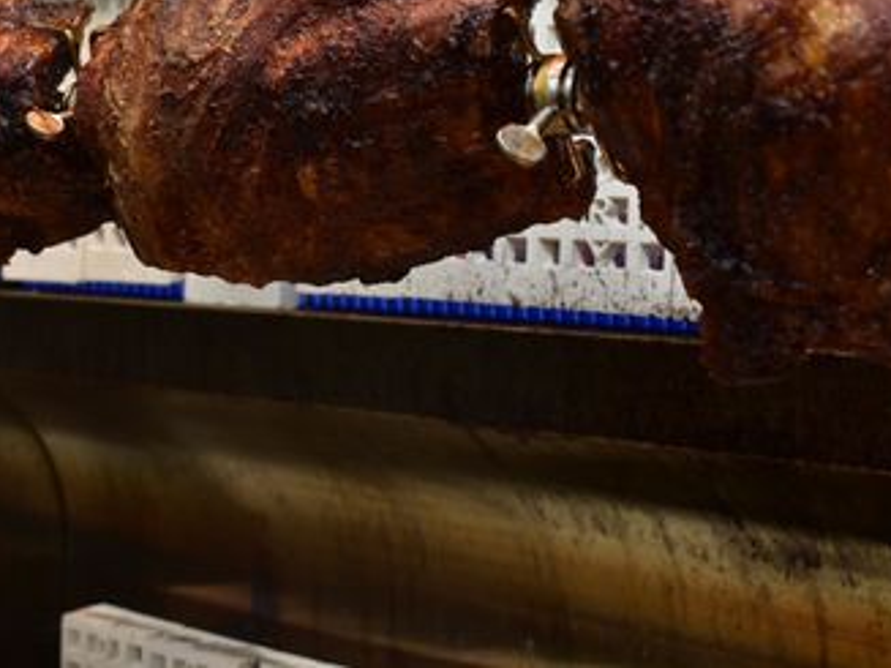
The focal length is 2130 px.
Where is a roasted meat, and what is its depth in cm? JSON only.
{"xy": [322, 107], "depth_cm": 100.5}
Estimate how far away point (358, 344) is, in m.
1.474
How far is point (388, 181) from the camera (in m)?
1.004
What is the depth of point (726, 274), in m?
0.900
